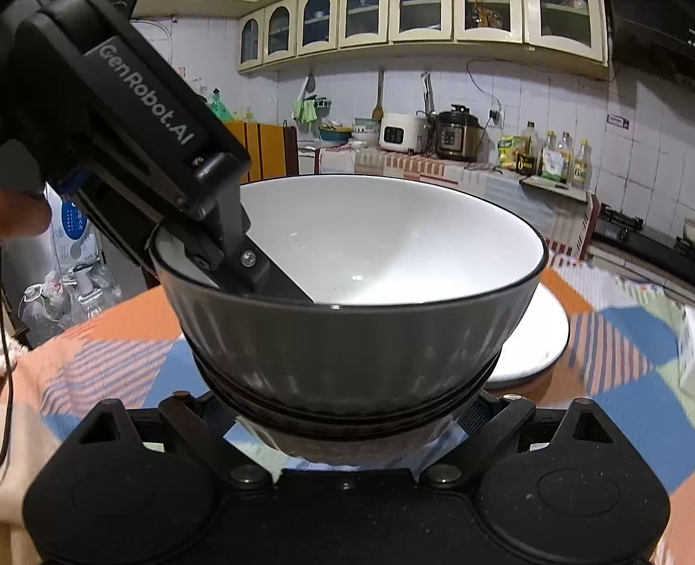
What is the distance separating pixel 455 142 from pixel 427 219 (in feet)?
4.949

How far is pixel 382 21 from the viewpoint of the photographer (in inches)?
52.05

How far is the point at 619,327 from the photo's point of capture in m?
0.307

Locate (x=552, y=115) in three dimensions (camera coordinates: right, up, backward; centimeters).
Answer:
(99.7, 83.4, -124.2)

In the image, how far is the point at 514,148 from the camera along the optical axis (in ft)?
4.586

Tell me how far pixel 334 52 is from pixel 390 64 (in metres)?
0.335

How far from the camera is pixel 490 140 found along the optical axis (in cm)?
150.3

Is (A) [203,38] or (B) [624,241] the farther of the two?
(A) [203,38]

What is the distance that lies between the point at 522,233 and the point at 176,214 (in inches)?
4.62

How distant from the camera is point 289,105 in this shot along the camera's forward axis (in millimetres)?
2247

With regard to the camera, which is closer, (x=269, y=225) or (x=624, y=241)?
(x=269, y=225)

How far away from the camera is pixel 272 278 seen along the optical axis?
10.2 cm

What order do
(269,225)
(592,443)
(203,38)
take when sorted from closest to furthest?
(592,443)
(269,225)
(203,38)

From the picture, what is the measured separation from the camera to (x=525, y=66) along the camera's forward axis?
3.983 feet

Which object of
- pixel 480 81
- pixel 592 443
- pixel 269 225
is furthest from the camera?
pixel 480 81

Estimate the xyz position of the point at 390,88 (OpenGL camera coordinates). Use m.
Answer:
(0.258, 1.170, -1.733)

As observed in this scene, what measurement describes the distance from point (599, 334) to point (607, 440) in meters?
0.327

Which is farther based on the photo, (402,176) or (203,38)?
(203,38)

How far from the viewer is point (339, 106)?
200.1 cm

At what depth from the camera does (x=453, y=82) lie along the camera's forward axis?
4.900 feet

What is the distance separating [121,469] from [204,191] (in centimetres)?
6.8

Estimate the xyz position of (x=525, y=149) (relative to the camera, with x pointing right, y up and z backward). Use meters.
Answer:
(0.849, 0.650, -1.331)

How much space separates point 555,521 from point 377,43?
1897 mm
